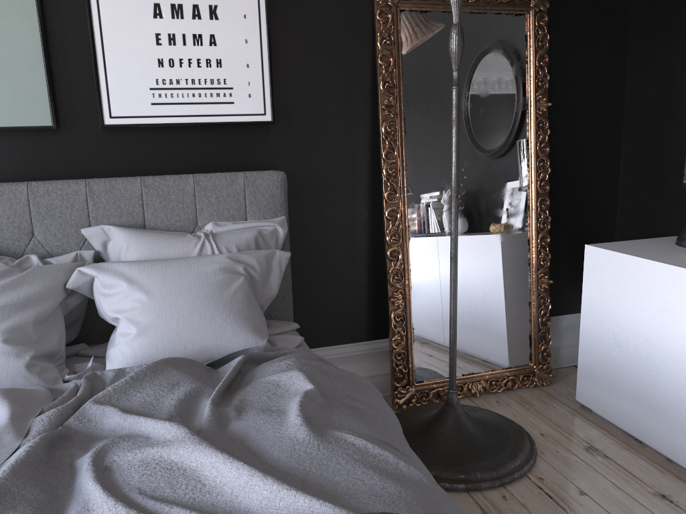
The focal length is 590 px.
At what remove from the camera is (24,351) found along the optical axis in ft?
6.80

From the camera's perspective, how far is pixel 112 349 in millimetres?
2215

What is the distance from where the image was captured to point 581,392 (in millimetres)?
3099

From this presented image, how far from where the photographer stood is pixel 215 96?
9.10ft

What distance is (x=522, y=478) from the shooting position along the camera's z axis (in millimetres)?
2532

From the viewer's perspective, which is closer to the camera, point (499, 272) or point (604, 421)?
point (604, 421)

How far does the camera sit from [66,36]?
8.50 feet

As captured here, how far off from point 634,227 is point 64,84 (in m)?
3.14

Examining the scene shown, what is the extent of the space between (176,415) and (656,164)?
2925 millimetres

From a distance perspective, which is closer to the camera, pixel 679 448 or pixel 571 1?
pixel 679 448

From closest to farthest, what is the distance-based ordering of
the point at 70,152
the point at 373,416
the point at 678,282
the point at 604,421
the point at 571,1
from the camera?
1. the point at 373,416
2. the point at 678,282
3. the point at 70,152
4. the point at 604,421
5. the point at 571,1

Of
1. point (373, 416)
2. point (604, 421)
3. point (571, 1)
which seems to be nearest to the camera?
point (373, 416)

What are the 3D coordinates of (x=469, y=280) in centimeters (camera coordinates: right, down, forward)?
(69, 6, 325)

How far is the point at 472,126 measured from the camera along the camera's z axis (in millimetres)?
3150

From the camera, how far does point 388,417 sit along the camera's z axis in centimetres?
207

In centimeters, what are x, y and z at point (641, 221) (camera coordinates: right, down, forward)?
(174, -28, 346)

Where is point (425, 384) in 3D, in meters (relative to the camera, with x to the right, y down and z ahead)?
(0.45, 0.63, 3.23)

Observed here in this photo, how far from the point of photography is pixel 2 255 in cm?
247

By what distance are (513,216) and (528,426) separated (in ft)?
3.69

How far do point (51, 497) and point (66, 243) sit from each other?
1.51 meters

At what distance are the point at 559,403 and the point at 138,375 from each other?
2.31 meters

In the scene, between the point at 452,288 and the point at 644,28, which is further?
the point at 644,28

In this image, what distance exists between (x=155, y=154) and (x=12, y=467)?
5.81ft
